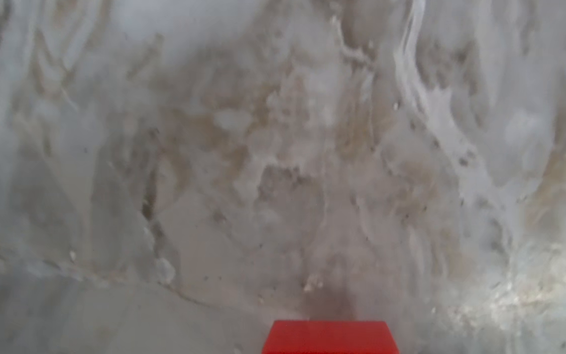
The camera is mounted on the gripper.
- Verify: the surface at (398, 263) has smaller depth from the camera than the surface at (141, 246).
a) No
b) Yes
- b
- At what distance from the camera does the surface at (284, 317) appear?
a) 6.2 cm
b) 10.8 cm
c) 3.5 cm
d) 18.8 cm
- b
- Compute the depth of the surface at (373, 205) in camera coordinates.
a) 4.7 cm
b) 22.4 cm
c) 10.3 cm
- c
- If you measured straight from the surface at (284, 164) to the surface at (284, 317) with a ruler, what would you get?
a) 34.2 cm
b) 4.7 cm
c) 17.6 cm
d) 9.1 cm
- b
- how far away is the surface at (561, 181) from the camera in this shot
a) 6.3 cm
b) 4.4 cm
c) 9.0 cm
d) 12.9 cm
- c
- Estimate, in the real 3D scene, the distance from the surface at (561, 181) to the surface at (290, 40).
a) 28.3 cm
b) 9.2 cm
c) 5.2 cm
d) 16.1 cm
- b
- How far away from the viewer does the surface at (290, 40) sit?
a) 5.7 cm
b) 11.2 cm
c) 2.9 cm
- b
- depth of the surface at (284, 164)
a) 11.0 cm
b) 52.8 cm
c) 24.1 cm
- a
